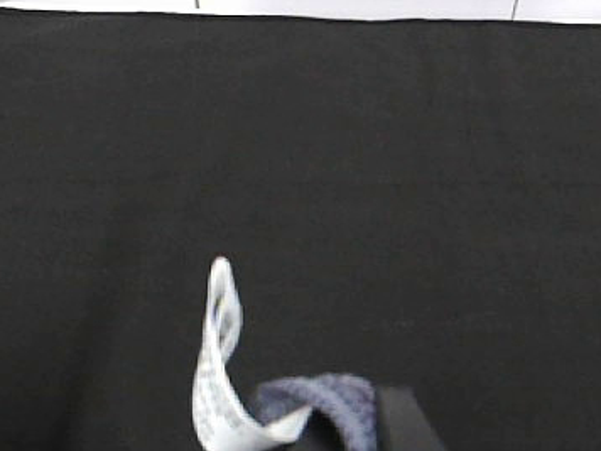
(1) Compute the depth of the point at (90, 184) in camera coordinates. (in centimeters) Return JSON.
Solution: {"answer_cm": 82.5}
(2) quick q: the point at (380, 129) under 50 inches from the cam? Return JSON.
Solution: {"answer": true}
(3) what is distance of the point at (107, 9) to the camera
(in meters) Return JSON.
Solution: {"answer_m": 1.057}
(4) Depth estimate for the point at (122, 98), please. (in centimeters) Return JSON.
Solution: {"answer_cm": 92.4}
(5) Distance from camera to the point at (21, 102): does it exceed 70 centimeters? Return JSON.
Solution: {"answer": true}
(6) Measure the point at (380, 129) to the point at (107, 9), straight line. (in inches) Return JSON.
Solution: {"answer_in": 15.7}
